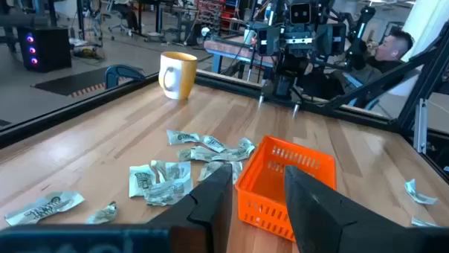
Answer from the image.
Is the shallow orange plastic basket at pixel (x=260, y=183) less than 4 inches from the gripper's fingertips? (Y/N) N
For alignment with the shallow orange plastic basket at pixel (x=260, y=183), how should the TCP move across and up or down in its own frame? 0.8 inches right / 5.4 inches down
